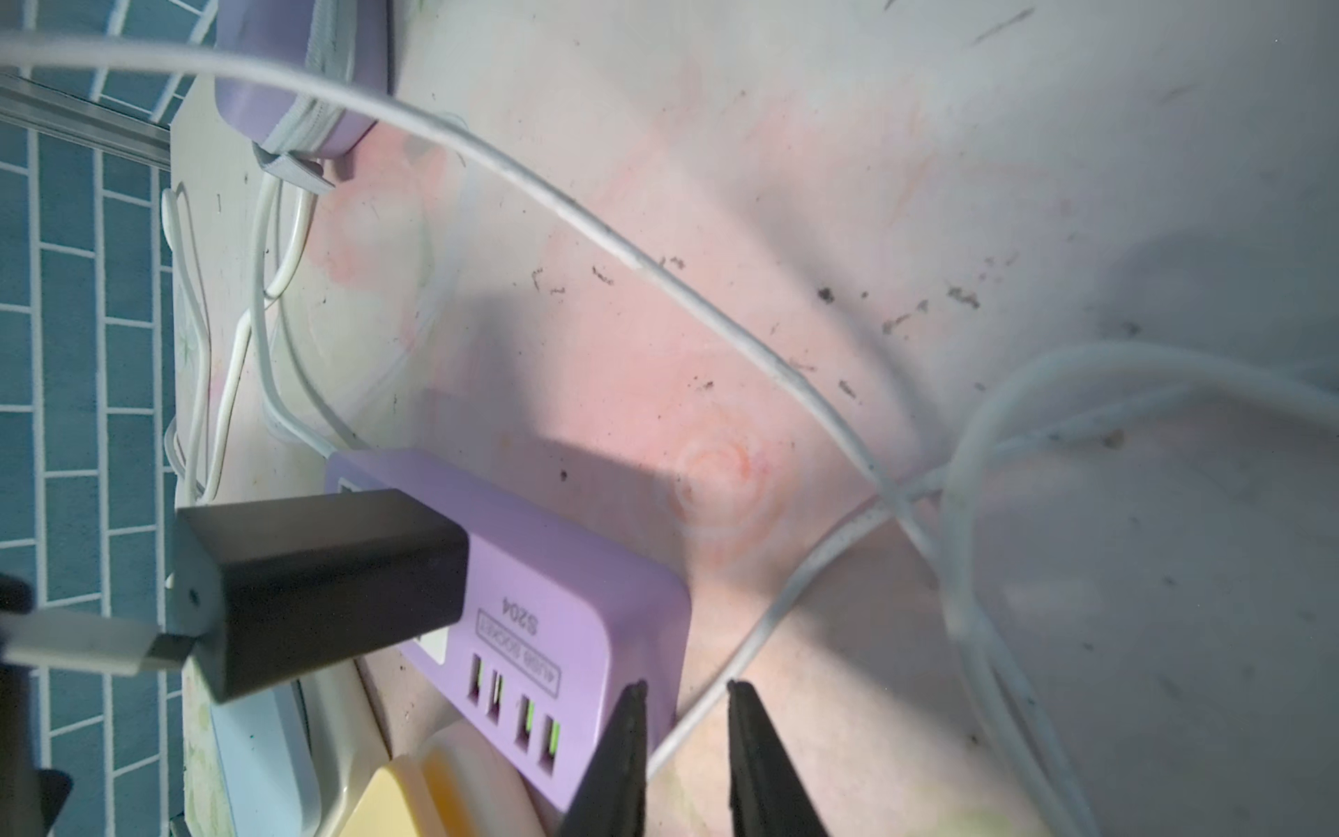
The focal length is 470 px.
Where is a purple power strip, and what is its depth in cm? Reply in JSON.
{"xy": [572, 616], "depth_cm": 10.9}
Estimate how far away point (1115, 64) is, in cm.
7.8
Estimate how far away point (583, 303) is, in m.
0.148
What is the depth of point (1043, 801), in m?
0.084
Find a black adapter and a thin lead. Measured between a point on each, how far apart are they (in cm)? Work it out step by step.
Black adapter: pixel (319, 571), depth ≈ 10.3 cm
Thin lead: pixel (766, 616), depth ≈ 11.4 cm
Gap across the image ≈ 10.1 cm
Depth gap = 11.4 − 10.3 = 1.1 cm
Distance = √(gap across the image² + depth gap²) = √(10.1² + 1.1²) = 10.2 cm
